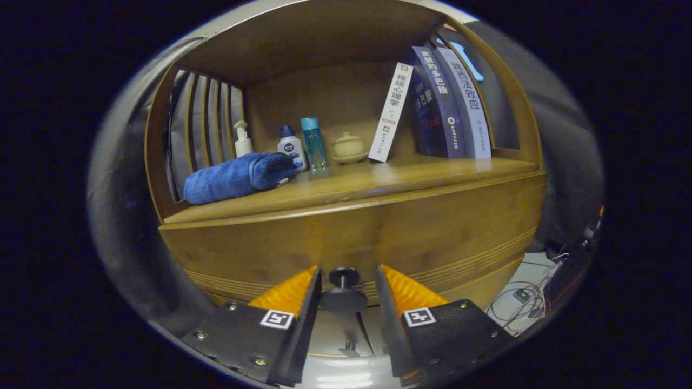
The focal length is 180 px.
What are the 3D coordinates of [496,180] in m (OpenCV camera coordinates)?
(0.137, -0.023, 0.123)

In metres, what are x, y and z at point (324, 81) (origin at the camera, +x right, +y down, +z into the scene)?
(-0.073, -0.394, 0.390)

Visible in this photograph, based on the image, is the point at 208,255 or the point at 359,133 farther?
the point at 359,133

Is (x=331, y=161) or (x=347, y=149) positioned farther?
(x=331, y=161)

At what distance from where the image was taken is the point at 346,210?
0.417ft

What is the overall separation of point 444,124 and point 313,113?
346 mm

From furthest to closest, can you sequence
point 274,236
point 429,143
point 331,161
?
point 331,161
point 429,143
point 274,236

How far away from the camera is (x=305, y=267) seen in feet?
0.46

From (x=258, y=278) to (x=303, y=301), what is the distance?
9.3 centimetres

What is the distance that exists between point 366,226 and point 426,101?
296 millimetres

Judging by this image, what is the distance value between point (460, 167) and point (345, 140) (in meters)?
0.26

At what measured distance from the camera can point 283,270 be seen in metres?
0.14

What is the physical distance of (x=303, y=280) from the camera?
0.12 meters

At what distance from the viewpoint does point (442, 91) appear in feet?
0.67

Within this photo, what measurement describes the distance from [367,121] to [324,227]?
40.8 cm

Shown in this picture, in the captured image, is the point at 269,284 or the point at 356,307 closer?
the point at 356,307

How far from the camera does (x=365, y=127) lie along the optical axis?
43.5 cm

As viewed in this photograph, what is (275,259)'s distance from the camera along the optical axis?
0.459 feet

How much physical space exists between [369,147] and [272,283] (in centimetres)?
41.7

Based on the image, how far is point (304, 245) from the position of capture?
0.444 ft

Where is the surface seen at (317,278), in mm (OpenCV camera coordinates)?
(-25, 66, 120)

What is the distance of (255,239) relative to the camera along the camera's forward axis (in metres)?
0.14

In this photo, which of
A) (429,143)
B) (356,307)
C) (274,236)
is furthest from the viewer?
(429,143)
